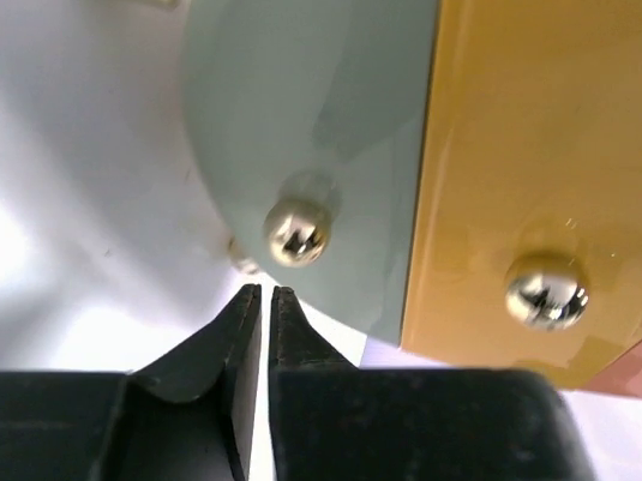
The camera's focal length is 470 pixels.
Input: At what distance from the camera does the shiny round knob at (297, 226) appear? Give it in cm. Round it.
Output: 14 cm
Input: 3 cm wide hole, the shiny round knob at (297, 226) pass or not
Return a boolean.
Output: true
